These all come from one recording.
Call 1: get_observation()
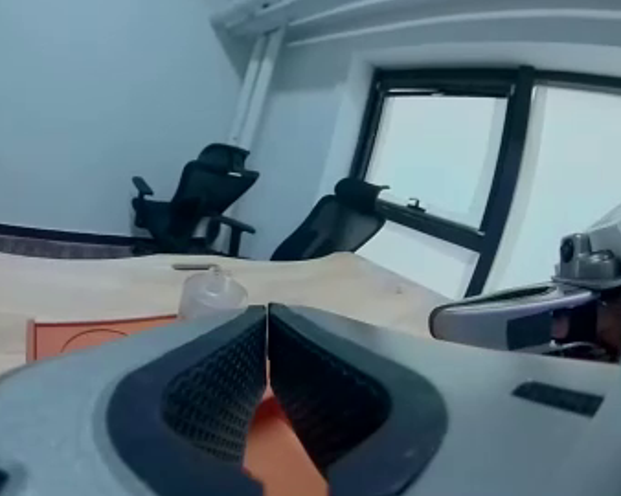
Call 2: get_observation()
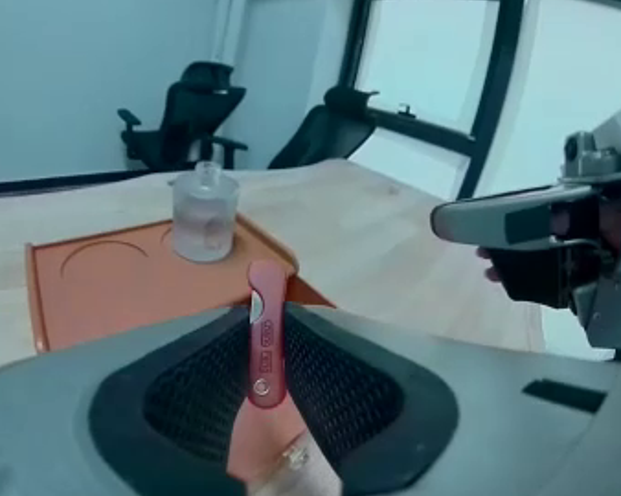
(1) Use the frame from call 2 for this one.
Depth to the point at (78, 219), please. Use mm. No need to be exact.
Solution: 350
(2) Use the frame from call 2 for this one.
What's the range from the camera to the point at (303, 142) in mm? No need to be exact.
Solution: 1373
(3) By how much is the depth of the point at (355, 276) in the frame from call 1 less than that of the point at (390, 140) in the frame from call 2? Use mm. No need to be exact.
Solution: 663
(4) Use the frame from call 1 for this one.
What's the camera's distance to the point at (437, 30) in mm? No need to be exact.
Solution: 1123
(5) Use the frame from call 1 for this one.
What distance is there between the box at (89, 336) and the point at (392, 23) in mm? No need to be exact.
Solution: 1843
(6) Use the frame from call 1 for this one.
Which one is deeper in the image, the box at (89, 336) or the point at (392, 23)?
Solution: point at (392, 23)
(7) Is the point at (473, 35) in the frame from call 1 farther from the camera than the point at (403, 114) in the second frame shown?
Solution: No
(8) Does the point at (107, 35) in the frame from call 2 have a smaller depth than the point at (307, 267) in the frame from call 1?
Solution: No
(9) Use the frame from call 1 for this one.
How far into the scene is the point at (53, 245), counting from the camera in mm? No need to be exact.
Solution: 1501
